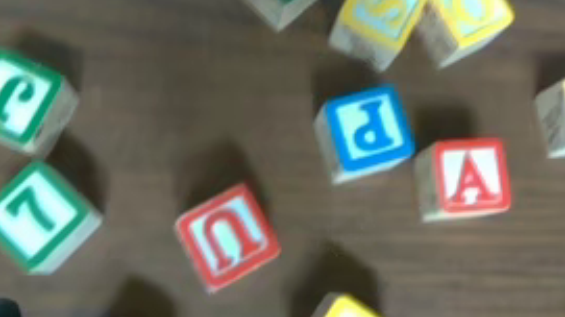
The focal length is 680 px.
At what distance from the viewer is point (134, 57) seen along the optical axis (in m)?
0.297

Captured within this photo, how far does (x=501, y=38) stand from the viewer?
31.4 centimetres

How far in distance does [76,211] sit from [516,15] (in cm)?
21.6

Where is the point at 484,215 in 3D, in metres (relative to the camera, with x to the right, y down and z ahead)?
(0.090, 0.025, 0.299)

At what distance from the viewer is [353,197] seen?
0.968 ft

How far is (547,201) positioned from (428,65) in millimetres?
81

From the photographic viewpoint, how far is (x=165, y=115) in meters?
0.294

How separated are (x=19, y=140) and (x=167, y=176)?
61mm

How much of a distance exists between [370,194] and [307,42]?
0.074 metres

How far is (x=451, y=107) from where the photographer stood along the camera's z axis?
0.306 metres

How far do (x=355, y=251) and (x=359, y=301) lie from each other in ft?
0.067

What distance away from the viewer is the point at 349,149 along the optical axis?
268 millimetres

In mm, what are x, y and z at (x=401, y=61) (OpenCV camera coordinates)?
(55, -45, 308)

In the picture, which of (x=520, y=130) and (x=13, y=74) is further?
(x=520, y=130)

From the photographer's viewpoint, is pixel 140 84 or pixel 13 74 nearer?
pixel 13 74

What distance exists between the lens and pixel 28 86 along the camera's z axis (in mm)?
261

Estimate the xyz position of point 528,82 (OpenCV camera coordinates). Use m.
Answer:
(0.116, -0.036, 0.311)

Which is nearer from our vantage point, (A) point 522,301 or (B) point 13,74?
(B) point 13,74

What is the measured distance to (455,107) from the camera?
0.306 meters

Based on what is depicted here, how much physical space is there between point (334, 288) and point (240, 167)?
0.211 feet

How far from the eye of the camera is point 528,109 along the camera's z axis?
309 mm
